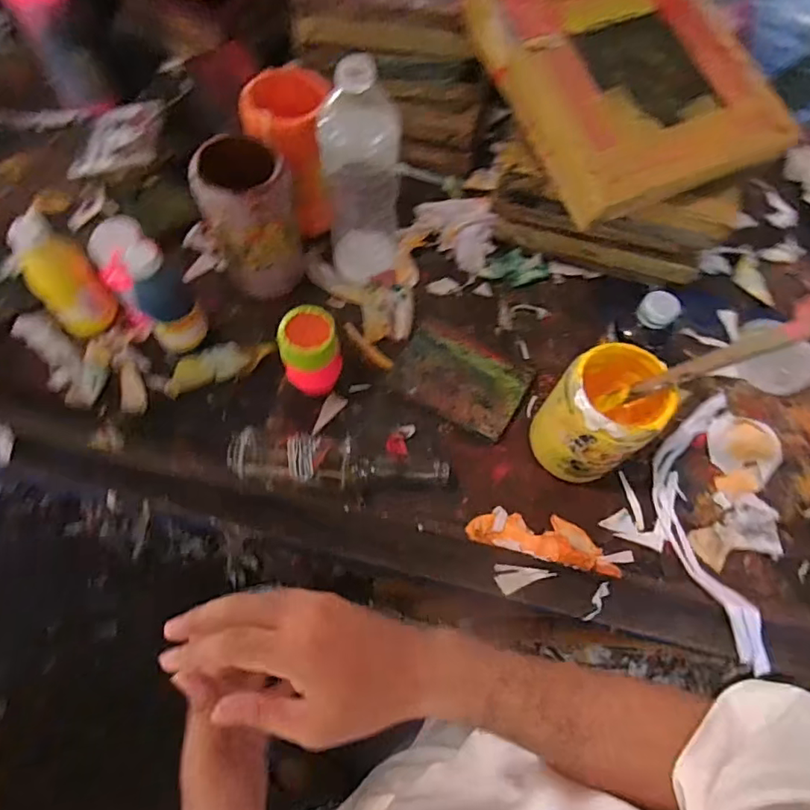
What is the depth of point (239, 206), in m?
0.540
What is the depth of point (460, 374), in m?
0.608
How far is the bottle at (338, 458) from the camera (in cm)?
56.4
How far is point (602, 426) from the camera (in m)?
0.490
